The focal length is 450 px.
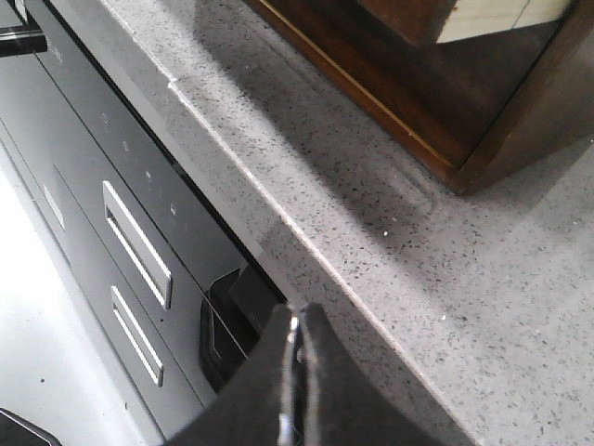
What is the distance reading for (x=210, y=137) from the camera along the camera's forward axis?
0.29m

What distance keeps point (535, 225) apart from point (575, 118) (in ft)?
0.31

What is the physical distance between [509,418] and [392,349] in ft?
0.19

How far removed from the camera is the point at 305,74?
357mm

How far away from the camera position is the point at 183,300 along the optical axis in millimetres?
500

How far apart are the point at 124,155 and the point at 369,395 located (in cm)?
47.2

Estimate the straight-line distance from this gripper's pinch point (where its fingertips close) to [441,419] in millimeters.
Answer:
123

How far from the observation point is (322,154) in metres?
0.30

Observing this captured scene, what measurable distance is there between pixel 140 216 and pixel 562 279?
0.42 meters

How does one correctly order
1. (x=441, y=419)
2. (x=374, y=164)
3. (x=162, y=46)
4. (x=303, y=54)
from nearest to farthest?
(x=441, y=419), (x=374, y=164), (x=162, y=46), (x=303, y=54)

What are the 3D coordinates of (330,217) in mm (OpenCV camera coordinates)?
(18, 3, 262)

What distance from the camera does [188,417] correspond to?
65.8cm

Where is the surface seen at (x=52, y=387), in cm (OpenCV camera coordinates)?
(-51.0, 35.9, 94.3)

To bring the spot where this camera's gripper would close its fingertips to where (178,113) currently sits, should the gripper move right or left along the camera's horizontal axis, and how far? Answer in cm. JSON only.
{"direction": "left", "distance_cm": 8.4}

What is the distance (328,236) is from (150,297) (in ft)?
1.39

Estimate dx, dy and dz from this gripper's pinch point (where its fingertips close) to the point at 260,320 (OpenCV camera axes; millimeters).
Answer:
(-33, 53, 243)

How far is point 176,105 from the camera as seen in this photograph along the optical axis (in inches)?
12.17

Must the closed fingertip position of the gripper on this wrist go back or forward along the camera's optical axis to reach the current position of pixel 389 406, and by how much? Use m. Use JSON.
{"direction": "back", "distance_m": 0.047}

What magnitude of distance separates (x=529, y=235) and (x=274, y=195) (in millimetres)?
168

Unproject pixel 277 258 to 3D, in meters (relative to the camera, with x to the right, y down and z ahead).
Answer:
(-0.014, 0.027, 0.271)

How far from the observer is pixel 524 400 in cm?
21.3

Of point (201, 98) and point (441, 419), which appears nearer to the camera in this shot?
point (441, 419)

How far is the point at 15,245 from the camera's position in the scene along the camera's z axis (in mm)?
1126

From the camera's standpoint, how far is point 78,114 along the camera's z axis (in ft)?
1.90

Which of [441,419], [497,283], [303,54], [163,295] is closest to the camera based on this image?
[441,419]

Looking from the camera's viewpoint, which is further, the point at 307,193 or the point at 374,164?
the point at 374,164

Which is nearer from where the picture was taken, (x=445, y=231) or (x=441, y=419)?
(x=441, y=419)
